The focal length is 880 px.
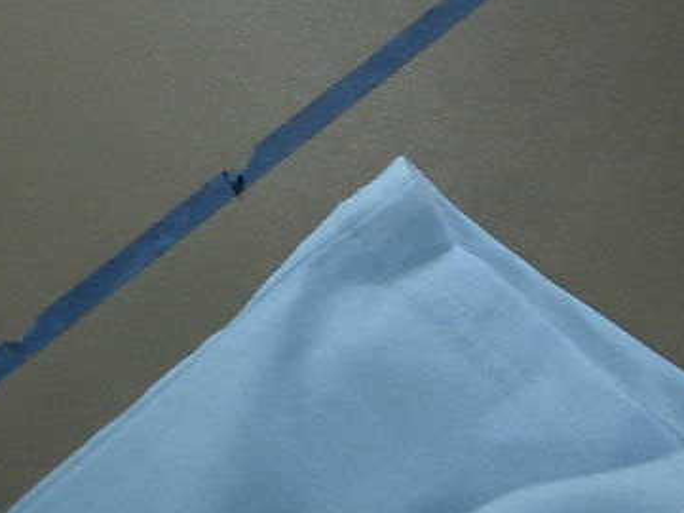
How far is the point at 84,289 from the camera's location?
24.6 centimetres

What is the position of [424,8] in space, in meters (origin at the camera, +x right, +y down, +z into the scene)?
(0.025, -0.075, 0.265)

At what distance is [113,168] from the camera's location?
10.42 inches

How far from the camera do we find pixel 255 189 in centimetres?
24.8

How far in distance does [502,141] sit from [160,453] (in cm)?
12.0

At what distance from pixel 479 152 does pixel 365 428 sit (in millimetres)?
80

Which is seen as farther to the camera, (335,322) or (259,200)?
(259,200)

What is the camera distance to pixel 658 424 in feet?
0.64

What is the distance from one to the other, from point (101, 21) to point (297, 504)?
0.18 m

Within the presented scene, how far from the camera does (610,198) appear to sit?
8.81 inches

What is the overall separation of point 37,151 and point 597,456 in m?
0.19

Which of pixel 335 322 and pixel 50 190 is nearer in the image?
pixel 335 322

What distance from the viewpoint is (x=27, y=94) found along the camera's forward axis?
289mm

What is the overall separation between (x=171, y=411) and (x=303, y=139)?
8.5 centimetres

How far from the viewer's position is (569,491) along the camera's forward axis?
0.19 m

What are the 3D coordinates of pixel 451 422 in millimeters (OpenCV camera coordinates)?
(25, 38, 206)

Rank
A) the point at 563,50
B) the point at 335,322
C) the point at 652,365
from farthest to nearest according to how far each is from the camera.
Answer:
the point at 563,50 → the point at 335,322 → the point at 652,365

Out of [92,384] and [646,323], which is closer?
[646,323]

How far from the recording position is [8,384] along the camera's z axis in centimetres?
23.8

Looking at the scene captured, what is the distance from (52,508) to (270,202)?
0.320ft

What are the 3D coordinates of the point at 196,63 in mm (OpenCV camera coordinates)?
(-47, -62, 277)

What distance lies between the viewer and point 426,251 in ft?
0.72

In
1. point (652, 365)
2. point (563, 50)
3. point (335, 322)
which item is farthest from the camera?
point (563, 50)
